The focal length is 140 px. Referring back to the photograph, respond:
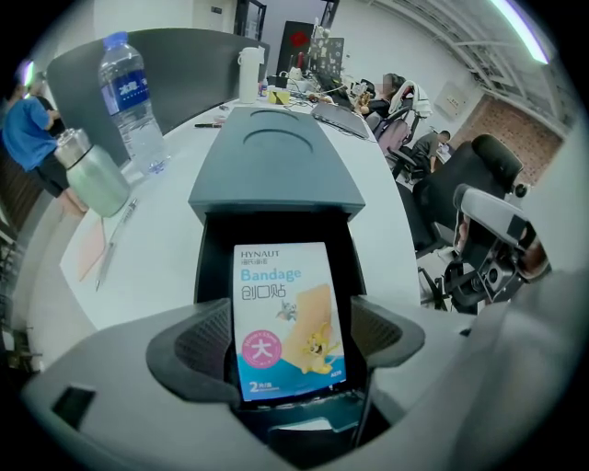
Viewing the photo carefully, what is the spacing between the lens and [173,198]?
16.0 centimetres

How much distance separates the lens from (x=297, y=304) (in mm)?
97

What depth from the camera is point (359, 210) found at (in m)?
0.12

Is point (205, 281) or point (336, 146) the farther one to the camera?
point (336, 146)

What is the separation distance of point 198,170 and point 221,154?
116 millimetres

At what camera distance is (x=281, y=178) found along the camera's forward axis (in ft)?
0.37

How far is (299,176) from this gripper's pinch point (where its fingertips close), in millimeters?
106

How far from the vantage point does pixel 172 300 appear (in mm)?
107

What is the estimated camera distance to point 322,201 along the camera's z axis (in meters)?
0.11

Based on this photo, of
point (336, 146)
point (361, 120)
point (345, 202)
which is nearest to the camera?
point (345, 202)

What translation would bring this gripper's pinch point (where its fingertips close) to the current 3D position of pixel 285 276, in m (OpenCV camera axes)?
(-0.014, -0.020, -0.004)

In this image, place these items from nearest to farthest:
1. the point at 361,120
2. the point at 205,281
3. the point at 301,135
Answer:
the point at 205,281, the point at 301,135, the point at 361,120

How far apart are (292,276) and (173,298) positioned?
125 millimetres

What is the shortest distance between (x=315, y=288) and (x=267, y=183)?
89 millimetres

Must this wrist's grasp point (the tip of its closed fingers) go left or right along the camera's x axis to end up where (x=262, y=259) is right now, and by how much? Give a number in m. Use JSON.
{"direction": "left", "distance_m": 0.032}

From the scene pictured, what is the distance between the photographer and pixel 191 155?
0.677ft

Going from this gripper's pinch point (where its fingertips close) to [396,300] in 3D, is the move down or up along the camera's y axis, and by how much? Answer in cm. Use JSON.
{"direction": "down", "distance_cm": 3.7}

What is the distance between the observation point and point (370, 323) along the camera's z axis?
6.0 cm

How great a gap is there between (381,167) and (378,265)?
11.61 inches

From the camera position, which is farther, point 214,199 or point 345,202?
point 345,202

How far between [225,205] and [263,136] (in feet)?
0.36

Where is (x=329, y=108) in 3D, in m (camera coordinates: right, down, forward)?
(0.167, -0.568, 0.489)

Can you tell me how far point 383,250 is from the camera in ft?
0.61

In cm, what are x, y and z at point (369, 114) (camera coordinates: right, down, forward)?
(59.7, -93.2, 80.3)

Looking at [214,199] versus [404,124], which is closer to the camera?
[214,199]

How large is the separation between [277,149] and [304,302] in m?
0.15

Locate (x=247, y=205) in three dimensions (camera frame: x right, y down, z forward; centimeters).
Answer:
(-3.3, -2.1, 9.8)
